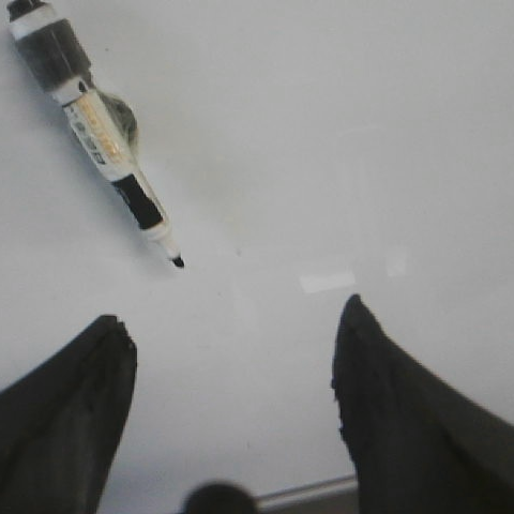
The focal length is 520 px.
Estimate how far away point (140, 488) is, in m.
0.379
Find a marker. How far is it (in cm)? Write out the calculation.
Position in the image: (101, 120)
Edges: (81, 145), (130, 111)
Size in the image = √((130 − 81)² + (145 − 111)²) = 60 px
Physical size ≈ 2.9 cm
Depth = focal length × physical size ÷ size in the image = 520 × 2.9 ÷ 60 = 25.1 cm
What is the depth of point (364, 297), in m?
0.331
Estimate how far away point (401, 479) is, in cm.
8.4
